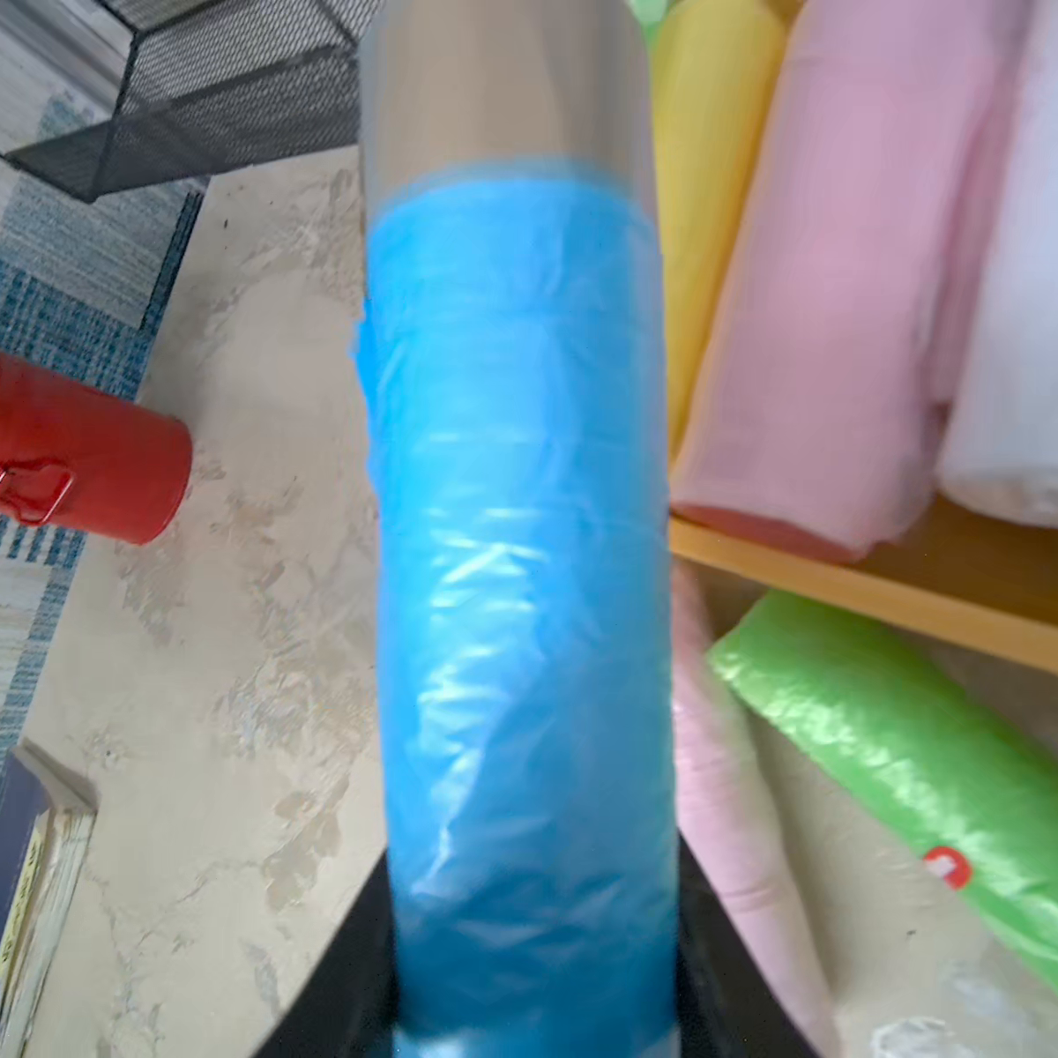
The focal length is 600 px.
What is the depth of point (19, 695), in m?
0.522
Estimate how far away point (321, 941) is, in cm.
27.9
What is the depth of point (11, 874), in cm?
39.8
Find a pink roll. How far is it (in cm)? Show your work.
Location: (809, 446)
Edges: (740, 231), (942, 285)
Span in the image = sqrt((942 - 740)^2 + (285 - 231)^2) = 209 px
Actual span ≈ 4.8 cm
Distance = focal length * actual span / span in the image = 600 * 4.8 / 209 = 13.8 cm
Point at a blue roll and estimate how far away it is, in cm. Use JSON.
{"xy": [510, 358], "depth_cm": 7.5}
